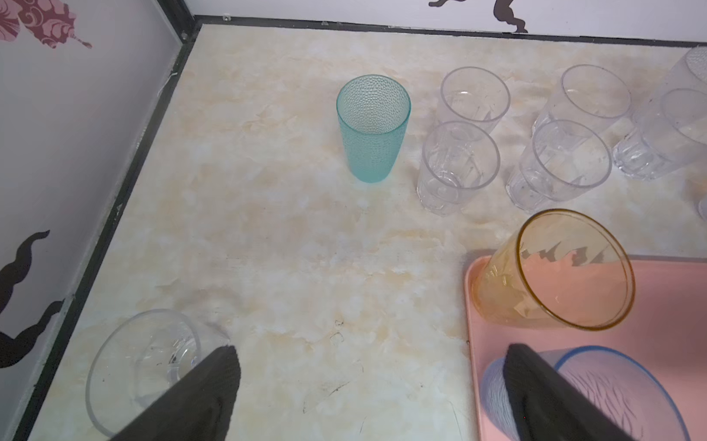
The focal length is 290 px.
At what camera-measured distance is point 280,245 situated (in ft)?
1.202

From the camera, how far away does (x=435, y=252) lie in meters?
0.358

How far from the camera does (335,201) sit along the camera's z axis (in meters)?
0.386

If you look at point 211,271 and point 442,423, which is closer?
point 442,423

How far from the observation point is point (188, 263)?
14.27 inches

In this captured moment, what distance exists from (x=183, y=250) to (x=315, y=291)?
0.559 ft

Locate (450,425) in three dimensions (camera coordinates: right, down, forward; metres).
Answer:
(0.097, 0.189, 0.296)

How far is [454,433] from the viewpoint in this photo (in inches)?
11.55

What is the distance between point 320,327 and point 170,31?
57.3 cm

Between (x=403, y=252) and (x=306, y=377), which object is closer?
(x=306, y=377)

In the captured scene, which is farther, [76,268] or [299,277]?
[76,268]

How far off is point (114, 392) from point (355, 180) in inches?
11.92

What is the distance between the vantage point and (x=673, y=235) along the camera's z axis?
0.355 meters

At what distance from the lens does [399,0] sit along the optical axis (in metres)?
0.493

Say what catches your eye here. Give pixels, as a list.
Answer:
- clear glass [147,369]

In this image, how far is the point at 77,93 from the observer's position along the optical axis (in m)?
0.388

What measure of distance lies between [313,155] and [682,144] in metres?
0.450

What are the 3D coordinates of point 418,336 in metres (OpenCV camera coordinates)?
(0.073, 0.118, 0.325)
